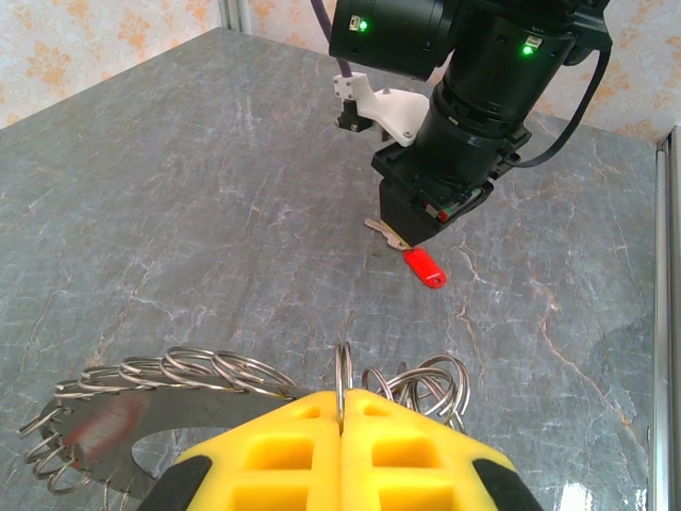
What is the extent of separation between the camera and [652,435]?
0.278 m

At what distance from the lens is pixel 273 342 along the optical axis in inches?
12.44

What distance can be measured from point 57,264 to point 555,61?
15.58 inches

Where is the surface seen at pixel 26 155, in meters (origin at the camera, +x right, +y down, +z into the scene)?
(-0.343, -0.111, 0.460)

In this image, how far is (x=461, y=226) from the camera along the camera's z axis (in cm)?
41.0

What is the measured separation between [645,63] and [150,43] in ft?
2.294

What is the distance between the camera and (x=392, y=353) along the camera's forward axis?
0.313 metres

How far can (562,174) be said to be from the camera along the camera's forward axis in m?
0.475

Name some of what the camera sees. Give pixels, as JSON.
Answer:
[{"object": "keyring", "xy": [149, 413]}]

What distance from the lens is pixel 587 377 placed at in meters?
0.306

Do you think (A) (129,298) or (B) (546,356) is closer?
(B) (546,356)

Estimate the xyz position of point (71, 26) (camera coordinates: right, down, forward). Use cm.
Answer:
(-34.2, -29.9, 53.8)

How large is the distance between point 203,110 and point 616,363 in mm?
519

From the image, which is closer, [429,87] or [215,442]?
[215,442]

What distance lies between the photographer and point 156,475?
251 millimetres

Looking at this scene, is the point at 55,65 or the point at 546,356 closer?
the point at 546,356

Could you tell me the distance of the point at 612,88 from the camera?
562mm

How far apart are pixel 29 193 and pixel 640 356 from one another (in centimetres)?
57.0
